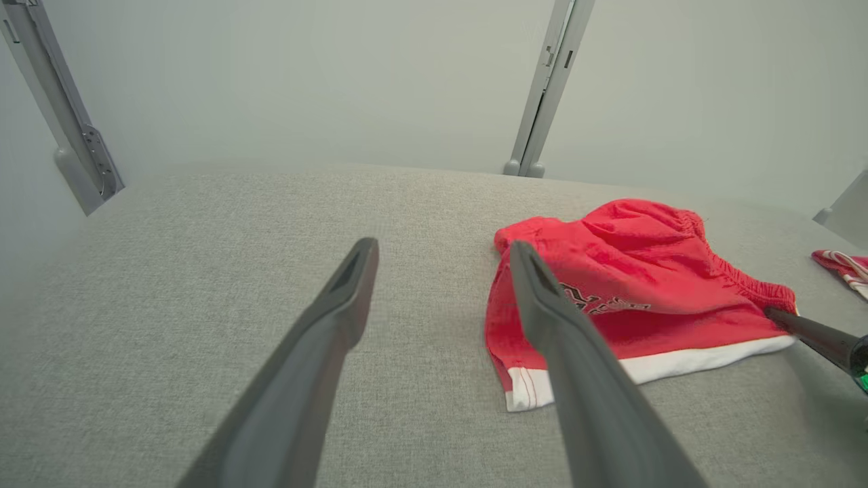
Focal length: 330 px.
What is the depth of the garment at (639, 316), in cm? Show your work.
Real size ≈ 15.0 cm
Edge pixels: (614, 201), (654, 379)
Size in the image = √((654 - 614)² + (379 - 201)²) = 182 px
Depth = focal length · real size / size in the image = 330 · 15.0 / 182 = 27.2 cm
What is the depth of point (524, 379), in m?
0.224
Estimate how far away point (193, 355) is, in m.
0.212
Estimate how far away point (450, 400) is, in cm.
21.2
